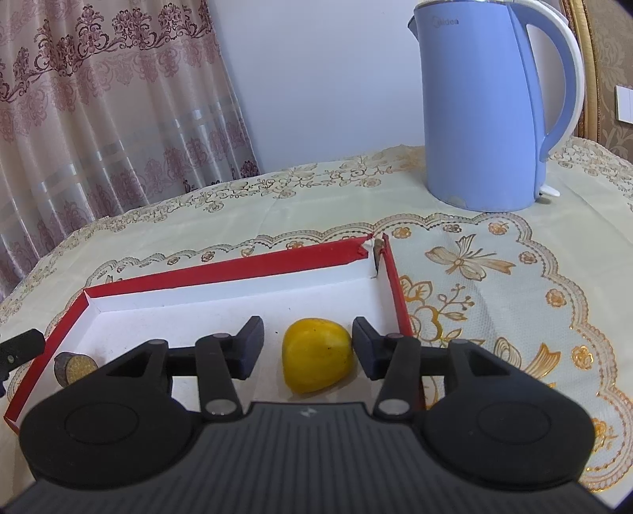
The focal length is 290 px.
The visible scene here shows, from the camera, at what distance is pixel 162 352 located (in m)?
0.079

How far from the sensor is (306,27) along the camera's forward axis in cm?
80.6

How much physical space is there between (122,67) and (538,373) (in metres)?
1.183

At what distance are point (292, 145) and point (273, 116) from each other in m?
0.145

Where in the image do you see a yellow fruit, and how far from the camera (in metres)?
(317, 360), 0.150 metres

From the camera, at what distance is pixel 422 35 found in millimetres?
230

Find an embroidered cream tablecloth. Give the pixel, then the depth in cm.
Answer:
(495,285), 18.3 cm

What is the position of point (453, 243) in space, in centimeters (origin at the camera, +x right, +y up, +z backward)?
(12.6, 0.7, -23.6)

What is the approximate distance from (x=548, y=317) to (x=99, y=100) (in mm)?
1135

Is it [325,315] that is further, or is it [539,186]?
[539,186]

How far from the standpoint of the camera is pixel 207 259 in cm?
31.3

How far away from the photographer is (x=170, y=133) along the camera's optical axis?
96.4 centimetres

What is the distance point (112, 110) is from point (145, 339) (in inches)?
35.43

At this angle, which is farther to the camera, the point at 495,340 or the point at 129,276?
the point at 129,276

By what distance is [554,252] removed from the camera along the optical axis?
0.188 m

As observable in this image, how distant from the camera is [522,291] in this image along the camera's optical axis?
0.169 m

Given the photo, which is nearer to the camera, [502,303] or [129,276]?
[502,303]

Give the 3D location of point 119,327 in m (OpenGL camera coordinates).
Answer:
(-0.185, -0.075, -0.239)

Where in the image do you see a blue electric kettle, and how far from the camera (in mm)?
[487,107], 217 mm

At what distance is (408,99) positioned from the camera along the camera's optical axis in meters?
0.828
